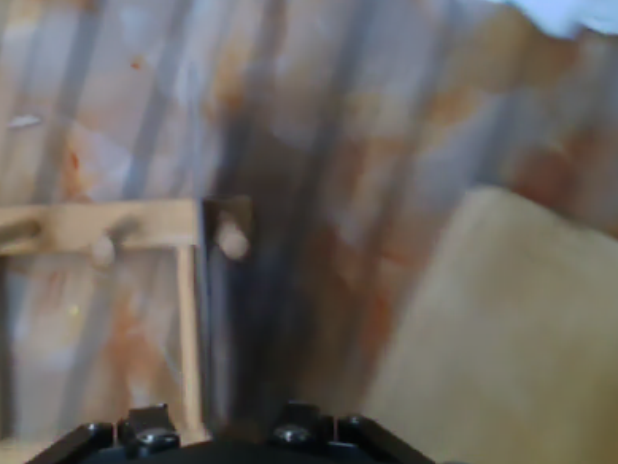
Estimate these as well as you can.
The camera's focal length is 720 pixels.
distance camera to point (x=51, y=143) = 12.7 inches
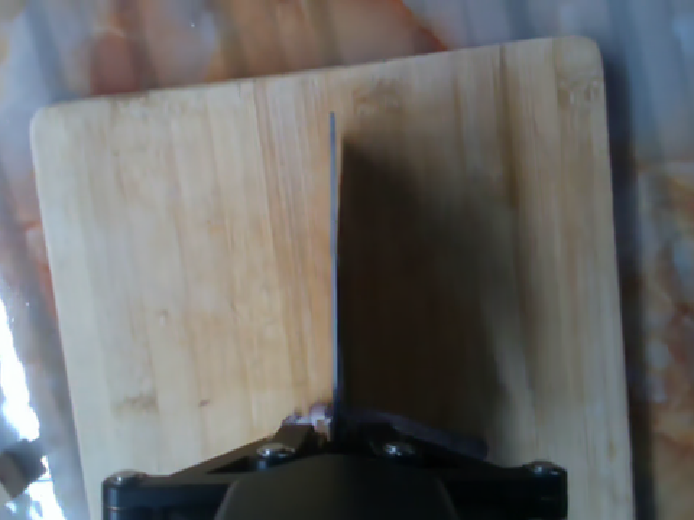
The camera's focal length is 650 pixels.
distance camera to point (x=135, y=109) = 10.5 inches
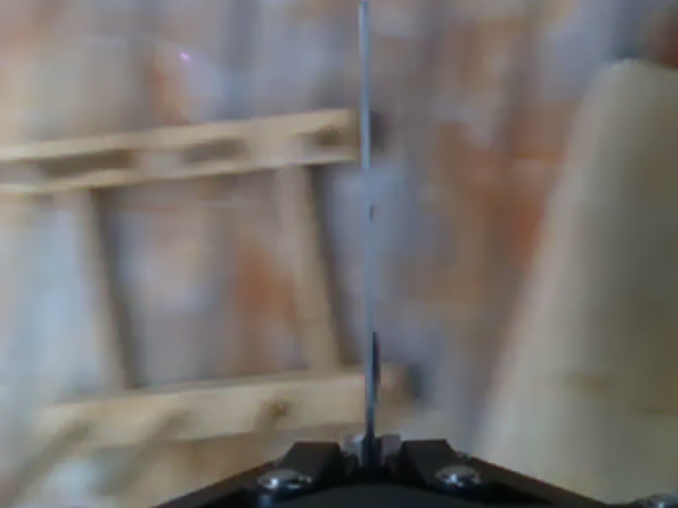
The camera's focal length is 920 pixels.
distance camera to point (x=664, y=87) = 14.0 inches
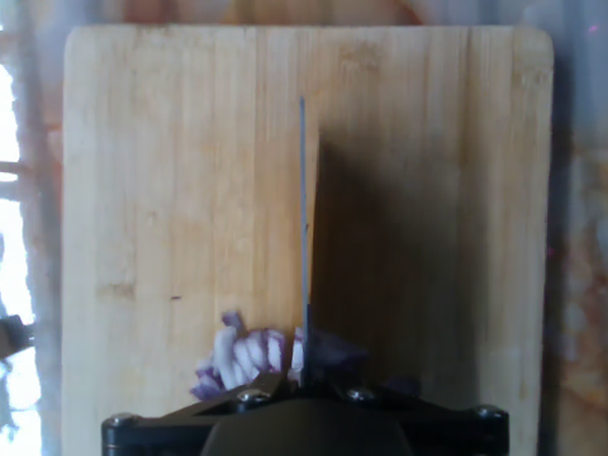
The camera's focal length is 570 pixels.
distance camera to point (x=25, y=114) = 12.2 inches
